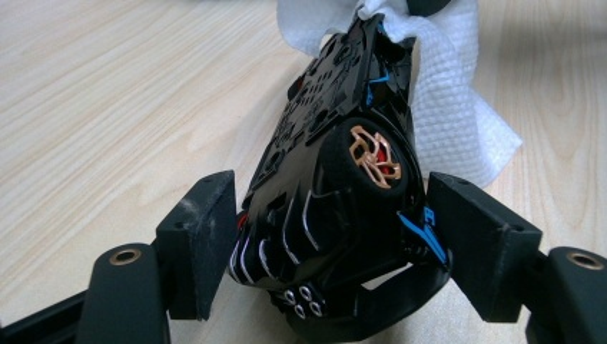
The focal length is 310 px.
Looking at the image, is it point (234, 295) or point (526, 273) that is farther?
point (234, 295)

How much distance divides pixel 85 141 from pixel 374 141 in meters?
0.166

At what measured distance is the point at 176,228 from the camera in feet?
0.209

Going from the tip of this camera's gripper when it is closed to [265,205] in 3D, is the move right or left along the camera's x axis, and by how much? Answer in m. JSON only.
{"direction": "left", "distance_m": 0.020}

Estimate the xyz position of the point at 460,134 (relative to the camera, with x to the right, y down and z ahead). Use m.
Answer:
(0.056, -0.014, 0.110)

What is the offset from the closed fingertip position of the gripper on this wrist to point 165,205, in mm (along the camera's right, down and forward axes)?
(-74, 8, 30)

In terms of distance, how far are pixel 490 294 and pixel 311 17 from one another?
0.136 m

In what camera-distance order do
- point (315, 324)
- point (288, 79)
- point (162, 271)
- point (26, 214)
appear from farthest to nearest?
point (288, 79) → point (26, 214) → point (315, 324) → point (162, 271)

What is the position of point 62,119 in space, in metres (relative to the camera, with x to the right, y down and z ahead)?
(-0.141, -0.031, 0.180)

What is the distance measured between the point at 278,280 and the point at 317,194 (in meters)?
0.025

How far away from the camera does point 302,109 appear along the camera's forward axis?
0.120 m

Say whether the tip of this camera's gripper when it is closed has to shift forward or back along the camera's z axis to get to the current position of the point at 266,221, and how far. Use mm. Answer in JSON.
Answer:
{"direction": "back", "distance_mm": 32}

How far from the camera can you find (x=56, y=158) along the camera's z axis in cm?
16.1

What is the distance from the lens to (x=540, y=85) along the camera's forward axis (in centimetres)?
20.1

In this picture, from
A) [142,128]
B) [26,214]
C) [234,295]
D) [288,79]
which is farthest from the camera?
[288,79]

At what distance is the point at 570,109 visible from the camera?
0.609 feet

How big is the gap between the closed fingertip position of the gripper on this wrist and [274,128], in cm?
7.4

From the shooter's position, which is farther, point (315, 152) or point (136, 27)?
point (136, 27)

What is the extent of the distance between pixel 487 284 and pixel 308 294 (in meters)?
0.041

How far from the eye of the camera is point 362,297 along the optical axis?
0.078 metres

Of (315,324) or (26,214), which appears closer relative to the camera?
(315,324)

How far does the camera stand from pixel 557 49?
0.750ft

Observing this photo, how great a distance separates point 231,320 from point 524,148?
169mm

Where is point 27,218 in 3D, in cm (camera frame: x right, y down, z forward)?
(-12.4, 2.1, 13.9)

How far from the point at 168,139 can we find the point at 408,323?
0.477ft

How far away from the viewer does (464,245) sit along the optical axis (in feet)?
0.245

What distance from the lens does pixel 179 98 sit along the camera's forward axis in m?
0.192
